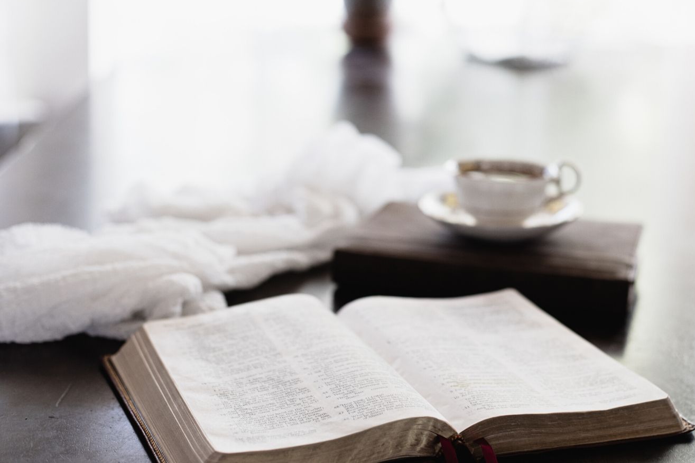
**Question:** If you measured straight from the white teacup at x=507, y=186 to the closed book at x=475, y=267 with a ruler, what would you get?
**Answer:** approximately 72 millimeters

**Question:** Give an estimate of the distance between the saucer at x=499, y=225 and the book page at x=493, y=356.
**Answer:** approximately 166 millimeters

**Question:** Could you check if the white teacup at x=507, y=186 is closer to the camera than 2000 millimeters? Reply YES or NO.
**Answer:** YES

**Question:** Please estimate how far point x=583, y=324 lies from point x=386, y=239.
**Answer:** approximately 170 millimeters

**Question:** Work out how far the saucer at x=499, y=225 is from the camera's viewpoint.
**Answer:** approximately 1016 millimeters

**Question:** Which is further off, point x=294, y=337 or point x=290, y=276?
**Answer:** point x=290, y=276

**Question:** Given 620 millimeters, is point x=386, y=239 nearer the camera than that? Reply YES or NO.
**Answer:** NO

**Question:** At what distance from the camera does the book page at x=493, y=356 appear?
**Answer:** approximately 872 millimeters

